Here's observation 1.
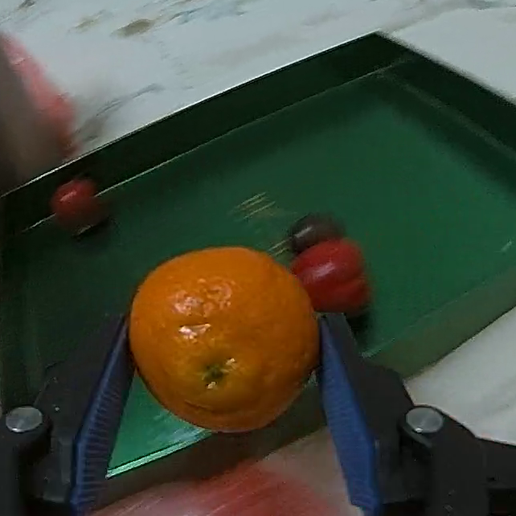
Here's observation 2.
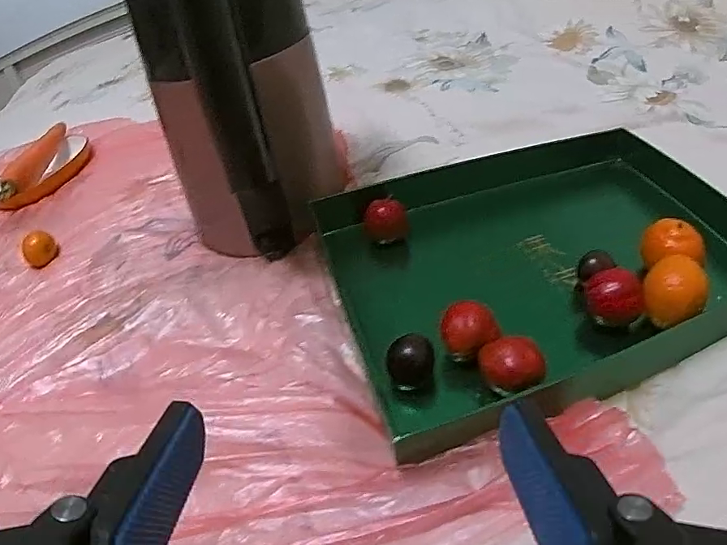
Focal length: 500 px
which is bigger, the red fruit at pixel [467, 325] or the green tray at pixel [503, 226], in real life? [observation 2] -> The green tray.
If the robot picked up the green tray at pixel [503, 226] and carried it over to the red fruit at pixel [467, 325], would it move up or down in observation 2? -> Down.
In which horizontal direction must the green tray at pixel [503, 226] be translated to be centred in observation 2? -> Left.
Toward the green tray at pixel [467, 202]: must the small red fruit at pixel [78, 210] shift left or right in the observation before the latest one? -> Right.
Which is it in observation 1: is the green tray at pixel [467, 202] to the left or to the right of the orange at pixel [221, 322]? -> Right.
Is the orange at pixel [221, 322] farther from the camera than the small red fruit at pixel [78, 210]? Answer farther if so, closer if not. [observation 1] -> Closer.
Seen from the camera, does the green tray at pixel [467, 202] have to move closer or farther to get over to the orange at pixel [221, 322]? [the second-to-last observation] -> Closer.
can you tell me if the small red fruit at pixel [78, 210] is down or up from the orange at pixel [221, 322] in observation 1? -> Up.
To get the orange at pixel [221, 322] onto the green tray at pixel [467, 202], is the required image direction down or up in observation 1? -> Up.
